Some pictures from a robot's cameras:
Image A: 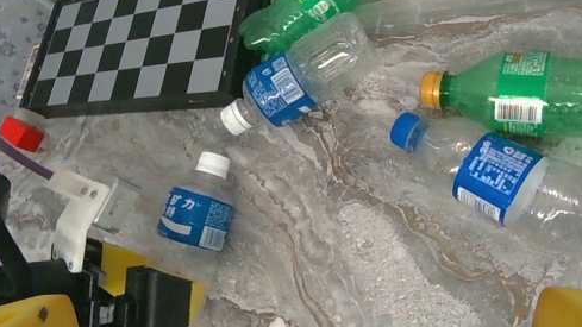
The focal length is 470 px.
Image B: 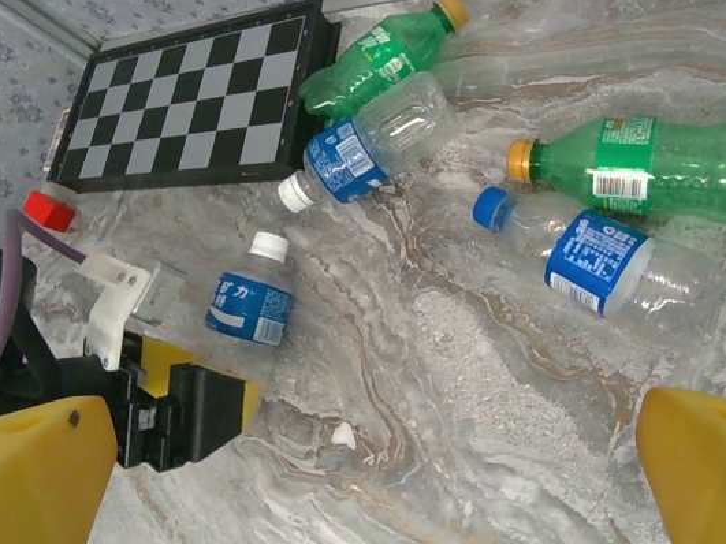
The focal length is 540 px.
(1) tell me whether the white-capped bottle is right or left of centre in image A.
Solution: left
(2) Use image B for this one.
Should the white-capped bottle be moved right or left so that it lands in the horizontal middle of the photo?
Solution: right
